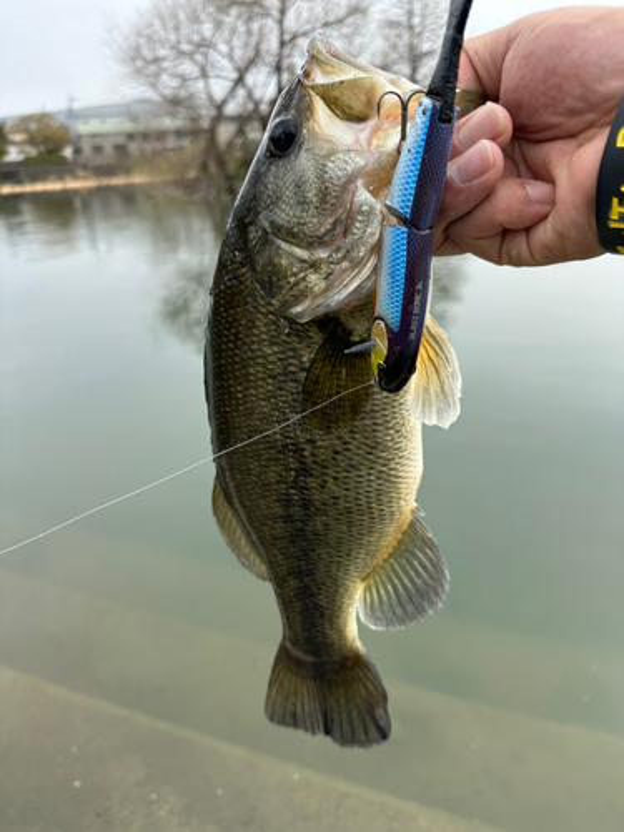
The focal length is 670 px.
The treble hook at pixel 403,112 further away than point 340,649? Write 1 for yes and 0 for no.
0
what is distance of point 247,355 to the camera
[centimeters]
37.1 centimeters
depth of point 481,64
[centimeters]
40.7 centimeters
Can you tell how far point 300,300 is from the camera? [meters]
0.357 meters
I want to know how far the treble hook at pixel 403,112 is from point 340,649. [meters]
0.331 meters
